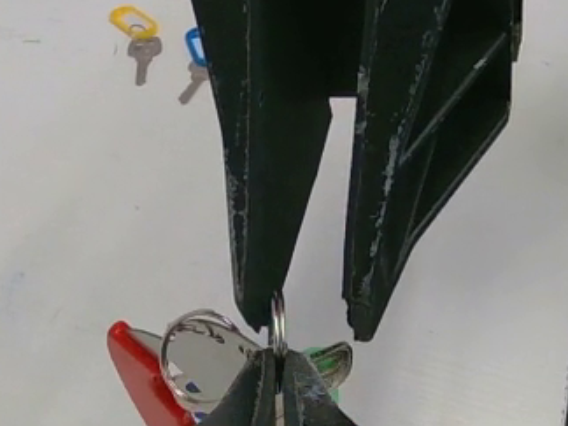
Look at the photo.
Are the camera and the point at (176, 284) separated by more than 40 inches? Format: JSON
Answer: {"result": false}
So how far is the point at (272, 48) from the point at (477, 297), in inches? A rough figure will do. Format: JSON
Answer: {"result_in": 10}
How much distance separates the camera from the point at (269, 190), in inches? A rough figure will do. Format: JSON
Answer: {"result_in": 6}
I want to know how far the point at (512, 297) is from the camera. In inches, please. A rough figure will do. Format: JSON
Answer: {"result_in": 14}
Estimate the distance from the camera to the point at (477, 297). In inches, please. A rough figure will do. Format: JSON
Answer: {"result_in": 14}
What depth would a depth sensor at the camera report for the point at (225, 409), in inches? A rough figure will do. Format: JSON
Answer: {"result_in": 4}
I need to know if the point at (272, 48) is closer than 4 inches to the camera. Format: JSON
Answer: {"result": false}
